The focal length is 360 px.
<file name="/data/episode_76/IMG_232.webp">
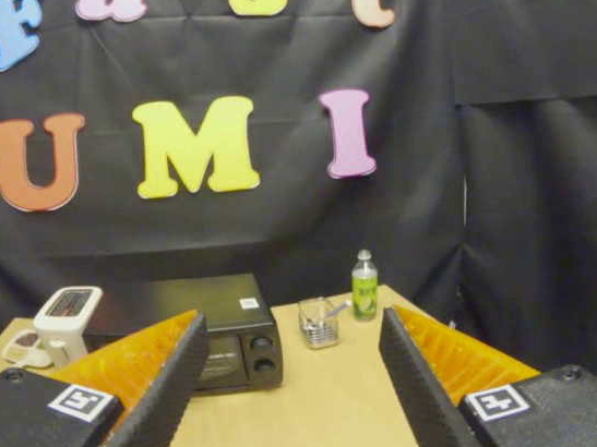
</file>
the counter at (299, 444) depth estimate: 453 millimetres
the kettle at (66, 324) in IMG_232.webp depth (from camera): 539 millimetres
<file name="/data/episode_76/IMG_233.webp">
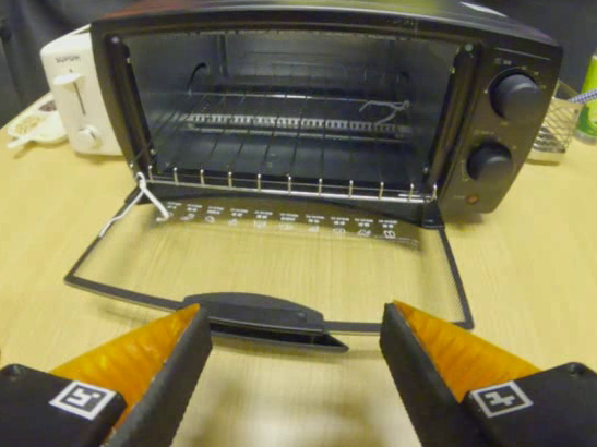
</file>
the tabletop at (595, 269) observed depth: 245 millimetres
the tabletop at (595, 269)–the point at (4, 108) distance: 1181 millimetres
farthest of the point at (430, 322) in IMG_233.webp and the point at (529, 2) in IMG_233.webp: the point at (529, 2) in IMG_233.webp
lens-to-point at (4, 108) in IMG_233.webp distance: 650 millimetres
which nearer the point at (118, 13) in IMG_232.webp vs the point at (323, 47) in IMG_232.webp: the point at (118, 13) in IMG_232.webp
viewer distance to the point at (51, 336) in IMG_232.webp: 512 millimetres
